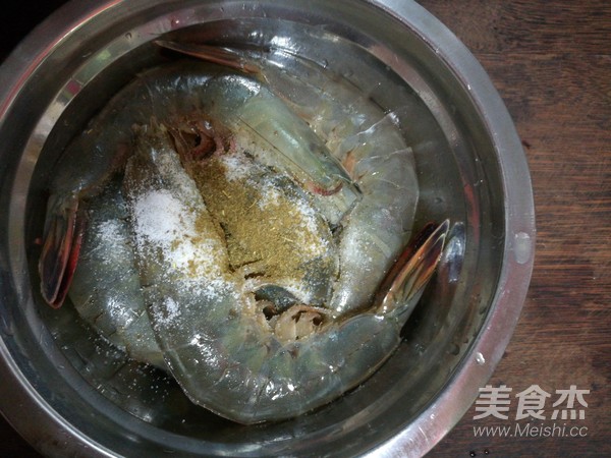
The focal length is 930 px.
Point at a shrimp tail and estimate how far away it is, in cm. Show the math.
Position in the image: (60, 247)
Opposite edges: (52, 306), (69, 196)
Size in the image = √((69 − 52)² + (306 − 196)²) = 111 px
Physical size ≈ 3.9 cm
Distance = focal length × physical size / size in the image = 930 × 3.9 / 111 = 32.7 cm
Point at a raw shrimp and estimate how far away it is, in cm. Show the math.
Position in the image: (231, 312)
Opposite edges: (127, 196), (356, 383)
Size in the image = √((356 − 127)² + (383 − 196)²) = 296 px
Physical size ≈ 10.6 cm
Distance = focal length × physical size / size in the image = 930 × 10.6 / 296 = 33.3 cm
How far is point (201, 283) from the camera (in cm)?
32.5
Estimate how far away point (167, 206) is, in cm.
32.3
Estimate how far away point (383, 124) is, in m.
0.349
